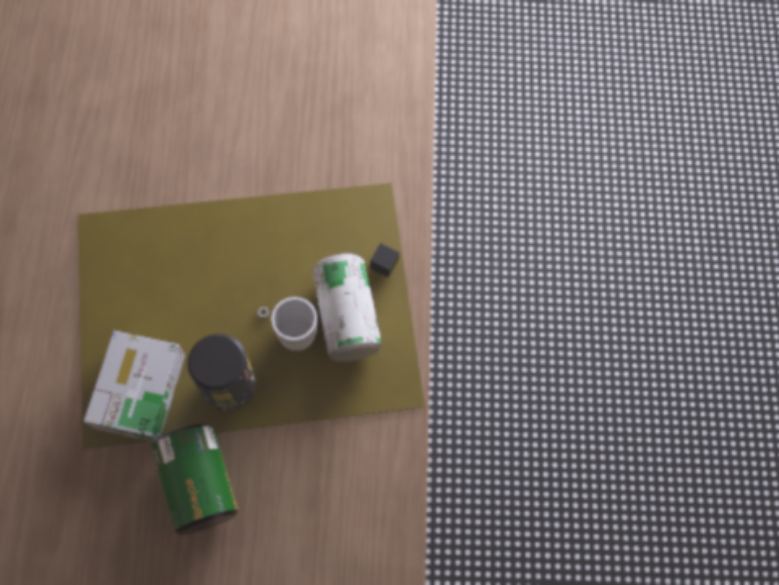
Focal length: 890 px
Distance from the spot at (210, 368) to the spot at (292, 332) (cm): 17
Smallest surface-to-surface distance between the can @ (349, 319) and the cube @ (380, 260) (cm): 1
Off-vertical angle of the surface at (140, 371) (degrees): 90
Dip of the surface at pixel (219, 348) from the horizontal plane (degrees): 0
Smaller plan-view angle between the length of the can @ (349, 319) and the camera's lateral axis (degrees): 78
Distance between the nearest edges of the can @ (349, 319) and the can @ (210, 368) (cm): 9
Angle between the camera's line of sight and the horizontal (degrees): 70
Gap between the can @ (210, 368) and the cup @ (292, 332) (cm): 5
